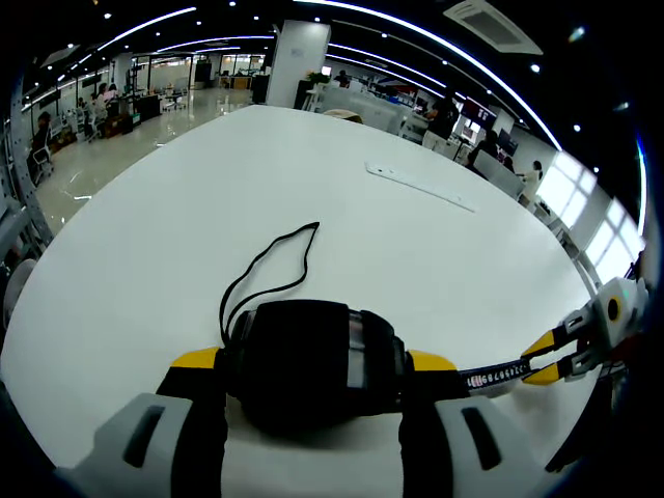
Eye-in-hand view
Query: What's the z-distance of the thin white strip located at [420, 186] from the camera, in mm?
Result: That's 434 millimeters.
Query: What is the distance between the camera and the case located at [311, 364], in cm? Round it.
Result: Maybe 7 centimeters.
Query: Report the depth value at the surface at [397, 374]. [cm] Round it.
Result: Close to 8 centimeters.
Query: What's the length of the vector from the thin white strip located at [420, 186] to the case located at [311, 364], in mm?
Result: They're about 466 millimeters apart.
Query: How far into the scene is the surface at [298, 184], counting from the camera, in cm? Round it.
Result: The camera is 31 centimeters from the surface at [298, 184].
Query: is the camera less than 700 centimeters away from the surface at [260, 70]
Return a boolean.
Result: true
